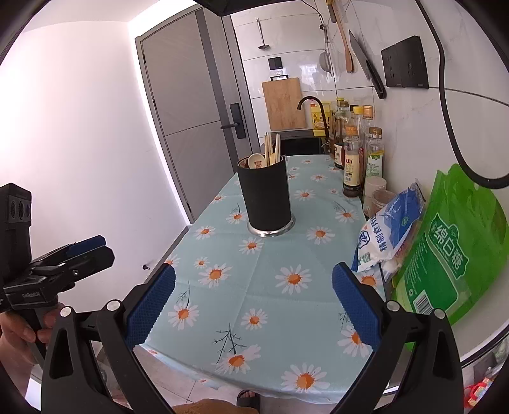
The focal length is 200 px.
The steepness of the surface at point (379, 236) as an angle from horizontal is 52°.
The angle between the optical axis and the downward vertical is 60°.
